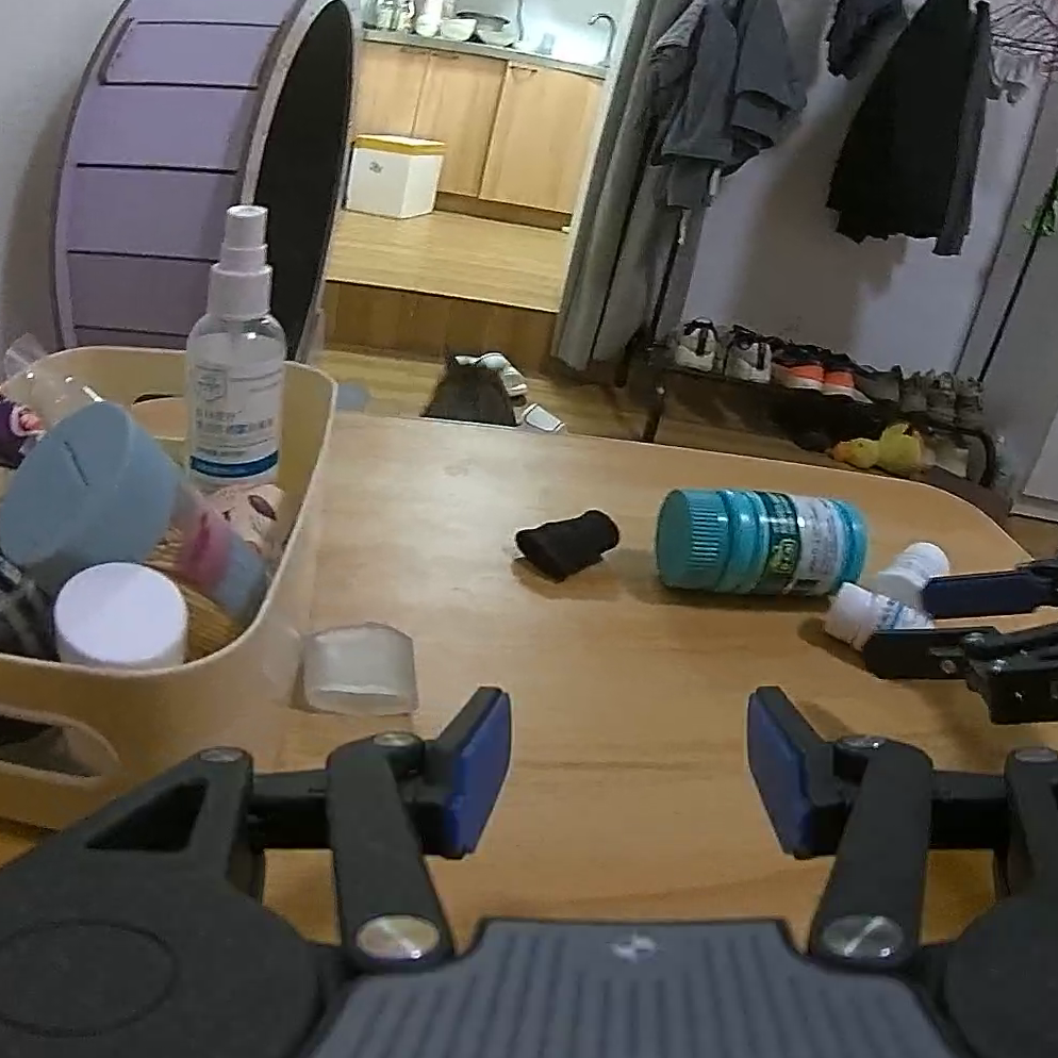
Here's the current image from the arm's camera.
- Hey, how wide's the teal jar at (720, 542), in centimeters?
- 4.5 centimeters, roughly.
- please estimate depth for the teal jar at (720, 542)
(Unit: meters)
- Roughly 0.332 meters.
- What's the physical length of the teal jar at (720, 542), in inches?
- 3.8 inches end to end.
